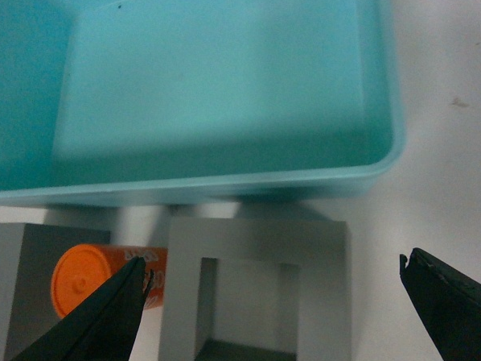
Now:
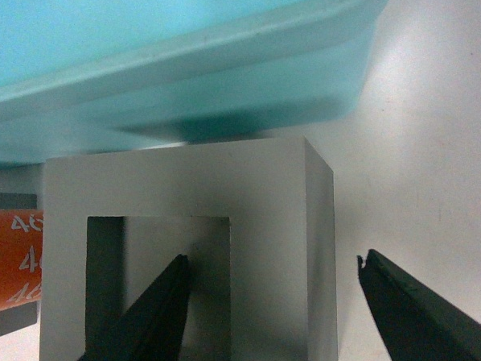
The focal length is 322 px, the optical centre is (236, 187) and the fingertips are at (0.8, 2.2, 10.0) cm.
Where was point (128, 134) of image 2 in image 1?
[208, 198]
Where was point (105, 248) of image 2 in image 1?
[207, 278]
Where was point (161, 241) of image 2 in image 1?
[244, 276]
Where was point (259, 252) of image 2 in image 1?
[318, 288]
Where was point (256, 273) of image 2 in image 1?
[317, 301]
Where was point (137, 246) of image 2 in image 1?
[226, 278]
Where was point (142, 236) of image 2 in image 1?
[230, 272]
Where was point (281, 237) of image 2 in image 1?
[333, 280]
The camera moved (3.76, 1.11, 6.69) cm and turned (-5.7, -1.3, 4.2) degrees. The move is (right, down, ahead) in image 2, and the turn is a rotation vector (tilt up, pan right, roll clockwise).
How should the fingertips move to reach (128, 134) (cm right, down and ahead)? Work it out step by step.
In image 1: (208, 198)
Lens distortion: small
Corrected for the turn = (208, 198) rotated by (5.7, 1.3, -4.2) degrees = (215, 168)
Disparity in x = 215 − 128 = 87 px
Pixels from centre = 215 − 236 = -21 px
Depth = (focal length × move right − pixels from centre × move ahead) ÷ disparity = (322 × 3.76 − (-21) × 6.69) ÷ 87 = (1210.72 − (-140.49)) ÷ 87 = 1351.21 ÷ 87 = 15.5 cm
Right of the camera = (x − centre x) × depth ÷ focal length = (128 − 236) × 15.5 ÷ 322 = -5.2 cm
Down from the camera = (y − centre y) × depth ÷ focal length = (134 − 187) × 15.5 ÷ 322 = -2.6 cm
Offset = (right, down, depth) − fingertips = (-5.2, -2.6, 15.5) − (0.8, 2.2, 10.0) = (-6.0, -4.8, 5.5) cm
Between the fingers? no
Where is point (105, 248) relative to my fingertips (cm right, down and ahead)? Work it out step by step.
In image 1: (207, 278)
Lens distortion: small
Corrected for the turn = (207, 278) rotated by (5.7, 1.3, -4.2) degrees = (220, 246)
Disparity in x = 220 − 105 = 115 px
Pixels from centre = 220 − 236 = -16 px
Depth = (focal length × move right − pixels from centre × move ahead) ÷ disparity = (322 × 3.76 − (-16) × 6.69) ÷ 115 = (1210.72 − (-107.04)) ÷ 115 = 1317.76 ÷ 115 = 11.5 cm
Right of the camera = (x − centre x) × depth ÷ focal length = (105 − 236) × 11.5 ÷ 322 = -4.7 cm
Down from the camera = (y − centre y) × depth ÷ focal length = (248 − 187) × 11.5 ÷ 322 = 2.2 cm
Offset = (right, down, depth) − fingertips = (-4.7, 2.2, 11.5) − (0.8, 2.2, 10.0) = (-5.5, 0.0, 1.5) cm
Between the fingers? no
